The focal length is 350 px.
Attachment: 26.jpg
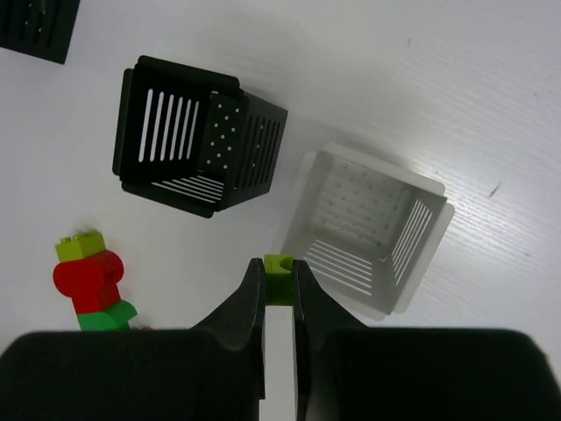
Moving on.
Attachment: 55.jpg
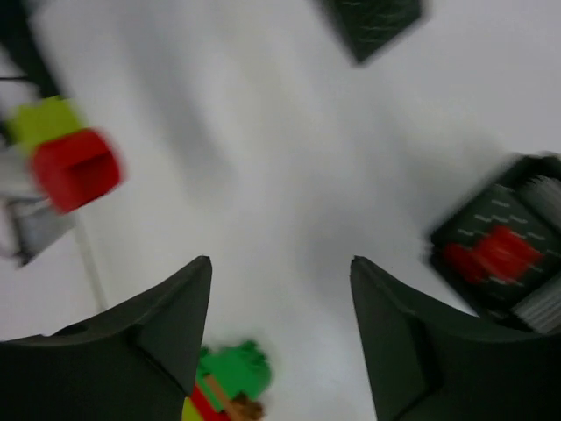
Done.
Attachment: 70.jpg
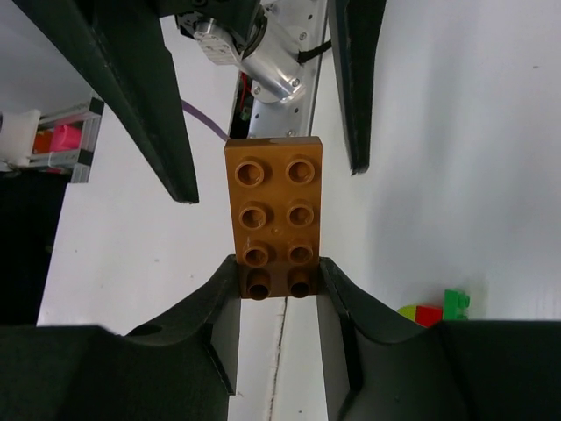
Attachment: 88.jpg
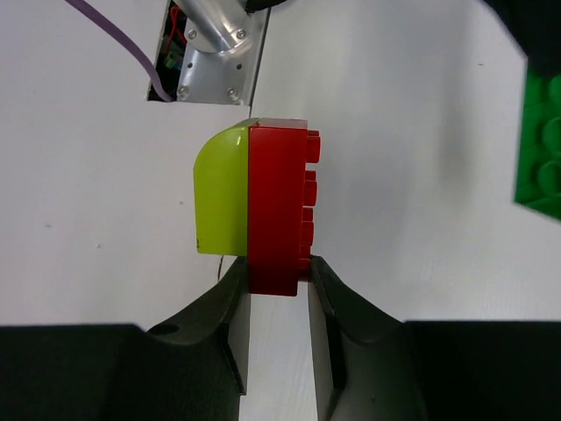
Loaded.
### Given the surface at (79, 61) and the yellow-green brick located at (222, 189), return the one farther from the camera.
the surface at (79, 61)

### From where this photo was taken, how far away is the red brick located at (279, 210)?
12 cm

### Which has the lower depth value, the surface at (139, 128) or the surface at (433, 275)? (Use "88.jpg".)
the surface at (433, 275)

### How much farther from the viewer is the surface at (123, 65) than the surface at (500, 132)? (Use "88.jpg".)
12 cm

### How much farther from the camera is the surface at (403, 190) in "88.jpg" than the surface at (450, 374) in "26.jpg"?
27 cm

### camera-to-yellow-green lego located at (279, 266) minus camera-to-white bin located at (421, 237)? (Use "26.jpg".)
-6 cm

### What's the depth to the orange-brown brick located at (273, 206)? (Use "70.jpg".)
12 cm

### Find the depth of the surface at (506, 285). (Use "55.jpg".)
26 cm

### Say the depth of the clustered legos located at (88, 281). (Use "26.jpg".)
35 cm

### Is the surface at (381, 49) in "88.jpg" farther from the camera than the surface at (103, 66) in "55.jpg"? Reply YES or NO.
NO

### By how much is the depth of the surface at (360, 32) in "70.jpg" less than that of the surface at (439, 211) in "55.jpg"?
20 cm

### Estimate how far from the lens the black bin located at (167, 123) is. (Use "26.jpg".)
26 cm

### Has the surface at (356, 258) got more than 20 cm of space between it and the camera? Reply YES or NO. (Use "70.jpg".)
YES

